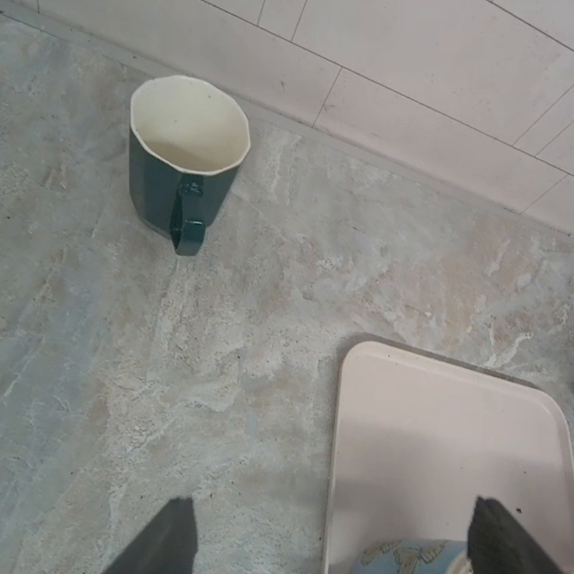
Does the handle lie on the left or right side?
left
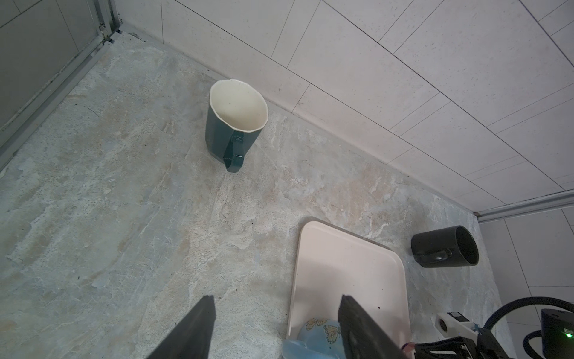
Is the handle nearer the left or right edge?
right
